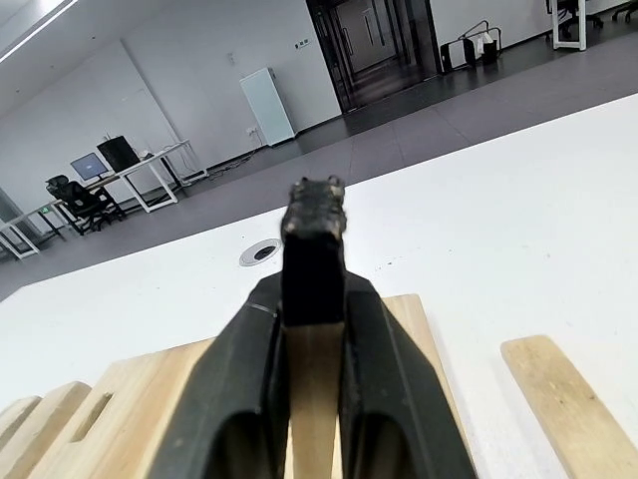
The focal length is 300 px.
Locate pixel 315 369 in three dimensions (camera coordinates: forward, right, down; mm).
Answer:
(72, -1, 27)

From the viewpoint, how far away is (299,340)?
7.0 cm

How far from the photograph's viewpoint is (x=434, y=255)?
0.813ft

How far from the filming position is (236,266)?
370 mm

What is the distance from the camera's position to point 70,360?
0.33 m

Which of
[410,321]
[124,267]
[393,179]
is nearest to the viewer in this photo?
[410,321]

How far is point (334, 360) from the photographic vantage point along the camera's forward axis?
0.233 ft

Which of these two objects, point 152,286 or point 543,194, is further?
point 152,286

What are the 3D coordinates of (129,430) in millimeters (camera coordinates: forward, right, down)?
(182, -113, 105)

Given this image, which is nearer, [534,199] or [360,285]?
[360,285]

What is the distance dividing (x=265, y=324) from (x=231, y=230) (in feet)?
1.45

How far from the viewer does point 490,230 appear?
0.812ft

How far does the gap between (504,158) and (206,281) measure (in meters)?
0.37

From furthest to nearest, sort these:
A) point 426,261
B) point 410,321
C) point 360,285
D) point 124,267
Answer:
point 124,267
point 426,261
point 410,321
point 360,285

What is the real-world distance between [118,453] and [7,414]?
0.539 ft

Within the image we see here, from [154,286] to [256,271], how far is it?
0.572ft

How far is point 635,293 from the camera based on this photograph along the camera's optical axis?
0.16 meters

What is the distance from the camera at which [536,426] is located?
12.7 cm

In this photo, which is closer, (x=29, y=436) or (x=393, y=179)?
(x=29, y=436)

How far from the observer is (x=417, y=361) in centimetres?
6.3

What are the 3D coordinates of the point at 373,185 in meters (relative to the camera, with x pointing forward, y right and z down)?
(0.419, 0.077, -0.099)

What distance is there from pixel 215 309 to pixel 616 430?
291 millimetres

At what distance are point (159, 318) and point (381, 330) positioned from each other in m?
0.33
